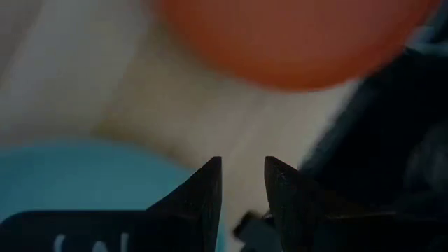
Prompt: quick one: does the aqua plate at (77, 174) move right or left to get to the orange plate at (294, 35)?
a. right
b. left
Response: a

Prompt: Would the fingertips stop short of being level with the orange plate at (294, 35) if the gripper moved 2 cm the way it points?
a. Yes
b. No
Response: a

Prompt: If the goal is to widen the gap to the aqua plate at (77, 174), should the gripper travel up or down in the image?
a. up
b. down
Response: a

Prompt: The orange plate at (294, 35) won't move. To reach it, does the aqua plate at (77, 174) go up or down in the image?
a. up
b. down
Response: a

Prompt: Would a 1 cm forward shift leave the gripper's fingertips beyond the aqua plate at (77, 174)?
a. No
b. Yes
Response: a

